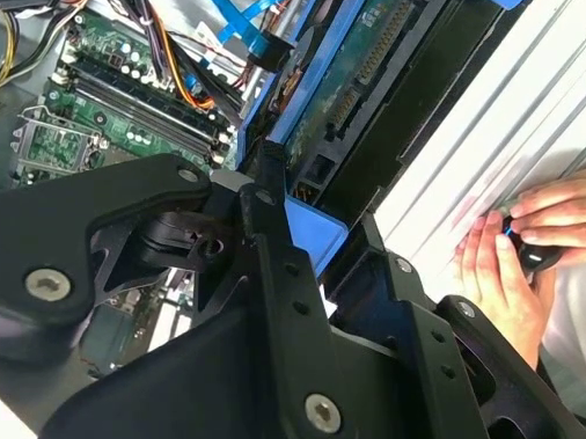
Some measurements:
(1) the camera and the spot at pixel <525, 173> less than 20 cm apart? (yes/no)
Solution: No.
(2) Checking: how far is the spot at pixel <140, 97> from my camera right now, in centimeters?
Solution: About 38.4 cm from the camera.
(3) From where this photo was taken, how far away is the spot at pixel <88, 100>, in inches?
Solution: The spot at pixel <88, 100> sits about 15.6 in away.
